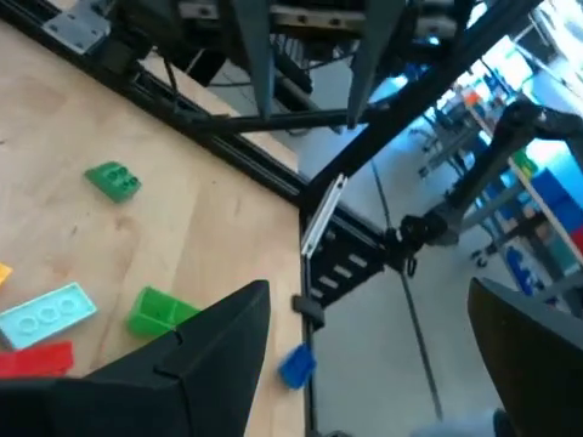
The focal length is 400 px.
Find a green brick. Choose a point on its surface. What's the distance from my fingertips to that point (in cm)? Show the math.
Where the fingertips would meet: pixel (367, 291), depth ≈ 11.0 cm
Green brick: pixel (118, 183), depth ≈ 43.3 cm
Forward = object depth − fingertip depth = 43.3 − 11.0 = 32.3 cm
Right of the fingertips ≈ -24.5 cm
Down from the fingertips ≈ -6.2 cm
Straight-line distance = √(forward² + right² + down²) = √(32.3² + (-24.5)² + (-6.2)²) = 41.0 cm
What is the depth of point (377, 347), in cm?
214.3
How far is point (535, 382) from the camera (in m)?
0.08
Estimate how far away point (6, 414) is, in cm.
3.6
